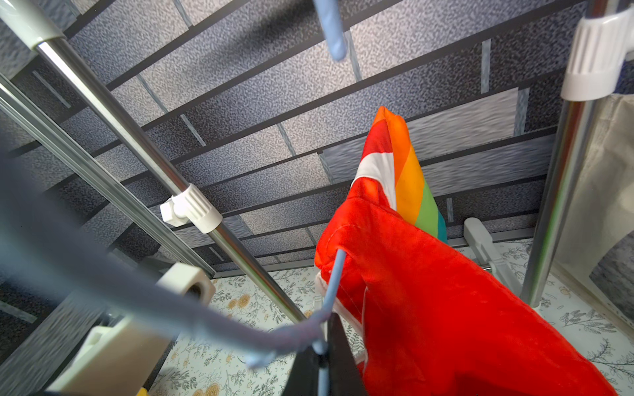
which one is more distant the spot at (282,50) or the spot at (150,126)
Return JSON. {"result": "spot at (150,126)"}
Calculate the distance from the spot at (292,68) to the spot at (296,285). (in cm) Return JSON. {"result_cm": 49.2}
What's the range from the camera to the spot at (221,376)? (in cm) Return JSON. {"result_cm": 51.5}
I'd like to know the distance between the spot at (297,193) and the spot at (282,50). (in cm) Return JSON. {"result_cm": 28.2}
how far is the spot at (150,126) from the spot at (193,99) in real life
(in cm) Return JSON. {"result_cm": 13.6}
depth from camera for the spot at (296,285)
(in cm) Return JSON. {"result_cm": 61.3}
